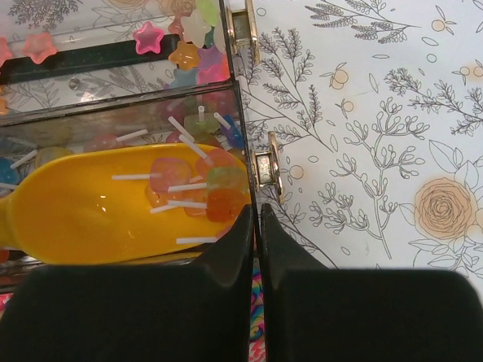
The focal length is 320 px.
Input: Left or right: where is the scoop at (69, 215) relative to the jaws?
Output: The scoop at (69, 215)? left.
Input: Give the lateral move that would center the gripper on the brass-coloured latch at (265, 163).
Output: Looks like 3 mm to the right.
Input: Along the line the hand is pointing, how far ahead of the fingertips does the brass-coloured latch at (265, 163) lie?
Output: Something like 21 mm.
